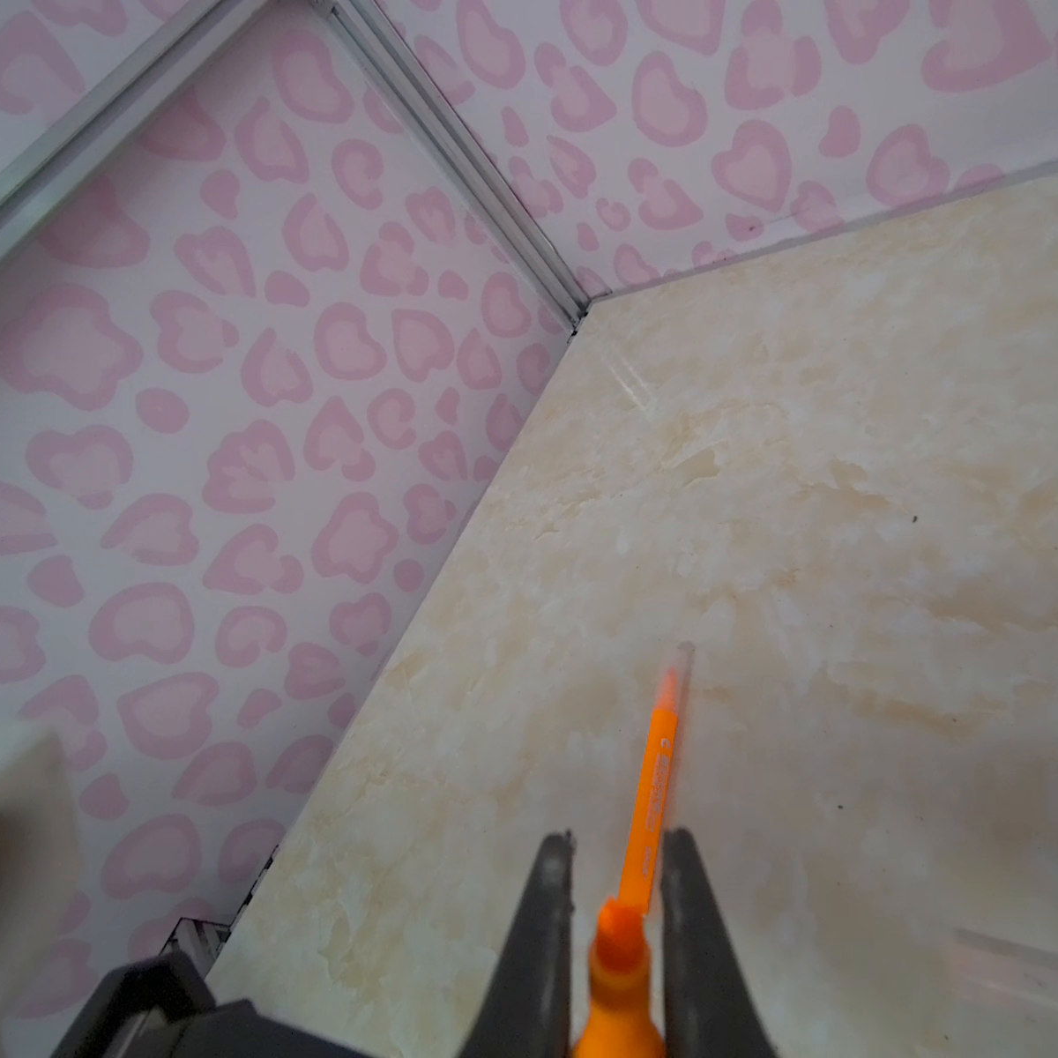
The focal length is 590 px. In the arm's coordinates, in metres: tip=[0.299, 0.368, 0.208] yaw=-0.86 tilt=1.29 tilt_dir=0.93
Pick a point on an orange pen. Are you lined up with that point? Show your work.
Orange pen: at (641, 865)
Spot straight below the gripper: (936, 1005)
Error right in the picture ≈ -0.115 m
Error up in the picture ≈ 0.061 m
Picture right, in the arm's axes = (cos(yaw), sin(yaw)) = (cos(-0.86), sin(-0.86)) = (0.652, -0.758)
Picture up, in the arm's axes = (-sin(yaw), cos(yaw)) = (0.758, 0.652)
Move = error right * picture right + error up * picture up = -0.115 * (0.652, -0.758) + 0.061 * (0.758, 0.652) = (-0.029, 0.127) m
Target = tip + move = (0.299, 0.368) + (-0.029, 0.127) = (0.270, 0.495) m
Length of the move = sqrt((-0.029)^2 + 0.127^2) = 0.130 m
Lined up (within 0.02 m)? 0.130 >= 0.02, so no
